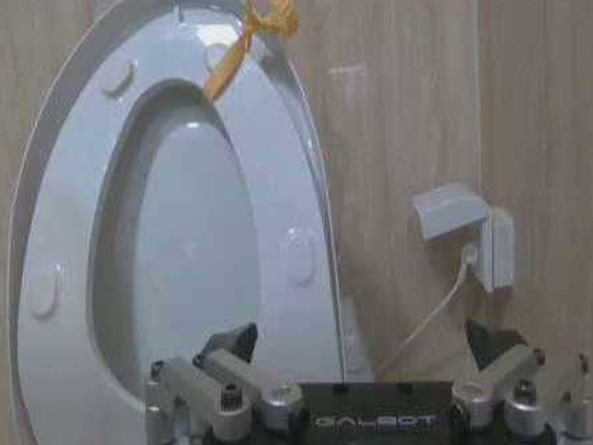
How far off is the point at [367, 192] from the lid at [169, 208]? around 373 millimetres
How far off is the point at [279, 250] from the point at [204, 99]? around 181 millimetres
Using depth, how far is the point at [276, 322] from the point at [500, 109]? around 446 millimetres
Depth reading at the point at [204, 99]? around 561 millimetres
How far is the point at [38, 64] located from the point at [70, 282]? around 445 millimetres
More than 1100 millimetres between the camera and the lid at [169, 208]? nope
